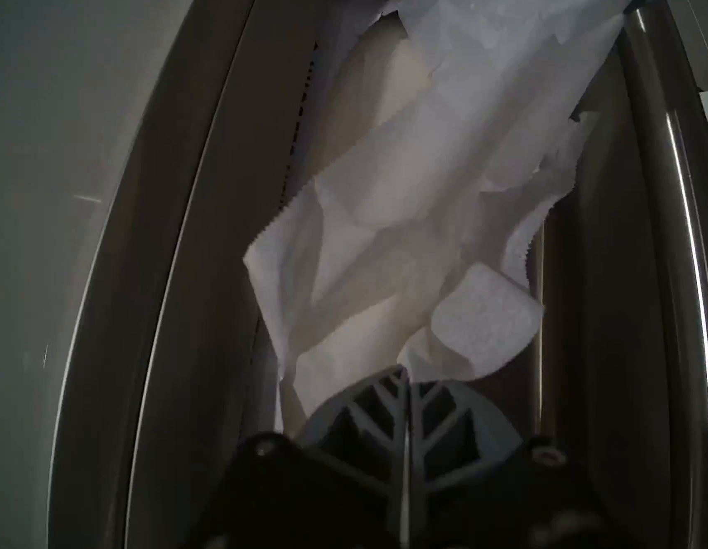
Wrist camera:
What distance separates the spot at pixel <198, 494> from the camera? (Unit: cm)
The depth is 13.1 cm.
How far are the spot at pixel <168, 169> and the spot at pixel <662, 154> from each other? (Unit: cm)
Around 22.6 cm.
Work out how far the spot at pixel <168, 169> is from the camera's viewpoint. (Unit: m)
It's about 0.154 m away.
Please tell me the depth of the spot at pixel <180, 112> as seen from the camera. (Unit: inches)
Roughly 6.3 in from the viewpoint.
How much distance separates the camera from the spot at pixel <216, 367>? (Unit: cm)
Its depth is about 14.3 cm.
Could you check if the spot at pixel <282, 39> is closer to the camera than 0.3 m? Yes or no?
yes
